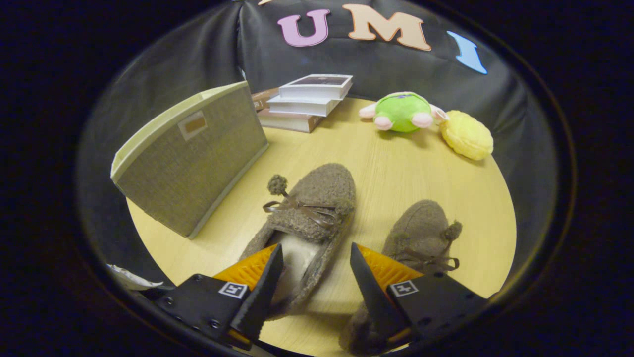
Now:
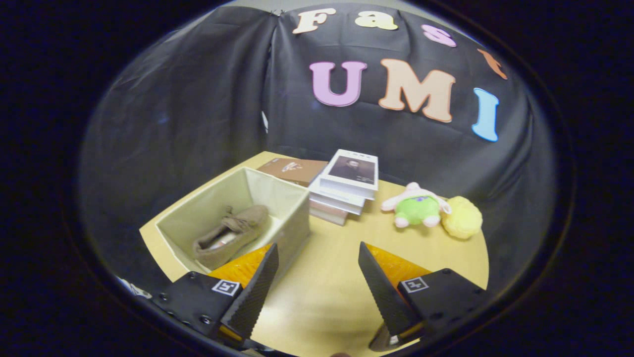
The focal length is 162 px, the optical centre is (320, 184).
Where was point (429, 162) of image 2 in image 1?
[418, 86]
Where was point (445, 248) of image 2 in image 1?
[451, 163]
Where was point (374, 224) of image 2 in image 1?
[351, 130]
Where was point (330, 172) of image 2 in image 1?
[292, 83]
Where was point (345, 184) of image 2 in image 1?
[307, 87]
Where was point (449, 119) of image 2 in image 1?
[428, 48]
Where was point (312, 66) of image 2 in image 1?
[279, 22]
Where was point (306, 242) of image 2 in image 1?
[262, 152]
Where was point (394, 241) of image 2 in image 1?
[378, 148]
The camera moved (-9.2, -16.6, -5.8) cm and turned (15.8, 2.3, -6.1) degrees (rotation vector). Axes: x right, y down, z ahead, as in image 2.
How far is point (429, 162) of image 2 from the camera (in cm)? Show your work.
In image 1: (418, 86)
Lens distortion: too large to triangulate
Depth ≈ 66.8 cm
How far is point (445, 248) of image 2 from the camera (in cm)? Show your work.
In image 1: (451, 163)
Lens distortion: too large to triangulate
Depth ≈ 34.3 cm
